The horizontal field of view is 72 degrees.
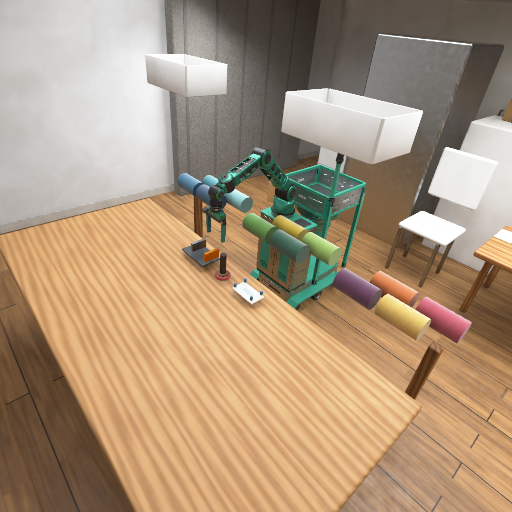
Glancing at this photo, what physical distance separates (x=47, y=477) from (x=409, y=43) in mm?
4043

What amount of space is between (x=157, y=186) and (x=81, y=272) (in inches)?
106.60

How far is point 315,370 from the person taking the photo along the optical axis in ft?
5.022

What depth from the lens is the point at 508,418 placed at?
2248 millimetres

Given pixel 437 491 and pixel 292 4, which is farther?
pixel 292 4

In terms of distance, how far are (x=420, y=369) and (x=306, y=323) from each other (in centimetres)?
67.2

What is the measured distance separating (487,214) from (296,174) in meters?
1.998

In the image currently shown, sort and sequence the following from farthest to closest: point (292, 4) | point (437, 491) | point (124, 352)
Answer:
1. point (292, 4)
2. point (437, 491)
3. point (124, 352)

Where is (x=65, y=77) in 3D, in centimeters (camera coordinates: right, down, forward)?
(-176.5, -165.4, 326.7)

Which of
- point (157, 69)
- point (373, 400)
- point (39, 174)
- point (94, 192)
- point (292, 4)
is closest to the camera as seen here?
point (373, 400)

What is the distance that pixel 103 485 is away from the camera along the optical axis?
175.7 cm

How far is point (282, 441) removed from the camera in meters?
1.263

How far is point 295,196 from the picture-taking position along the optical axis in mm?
2650

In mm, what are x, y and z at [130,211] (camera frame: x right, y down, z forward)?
(-914, -324, 2568)

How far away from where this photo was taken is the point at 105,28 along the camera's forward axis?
10.815 feet

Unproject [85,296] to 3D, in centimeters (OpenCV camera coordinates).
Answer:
(-86.9, 20.6, 179.7)

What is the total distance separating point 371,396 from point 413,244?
2.936m

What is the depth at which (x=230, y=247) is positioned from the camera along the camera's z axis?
363.0cm

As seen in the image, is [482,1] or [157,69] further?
[482,1]

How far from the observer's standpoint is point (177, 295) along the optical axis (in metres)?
1.859

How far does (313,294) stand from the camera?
2.887 m

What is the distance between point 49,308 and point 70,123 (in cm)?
249.5

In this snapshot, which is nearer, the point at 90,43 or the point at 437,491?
the point at 437,491
